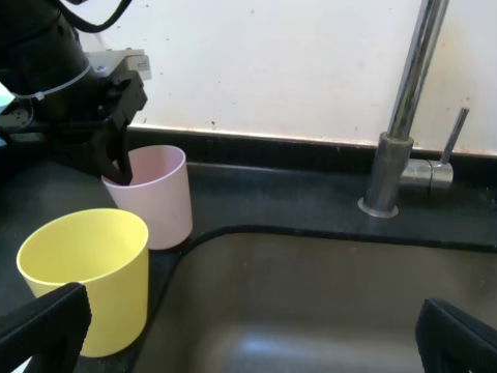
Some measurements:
Would moving the gripper 17cm in its pointing direction leave it still before the faucet located at (410, 114)?
A) No B) Yes
B
Tell me how far the end effector's fingertips are from the pink cup located at (161, 192).
A) 21.5cm B) 73.6cm C) 39.7cm D) 136.4cm
A
left or right of the gripper, the faucet located at (410, 114)?
A) right B) left
A
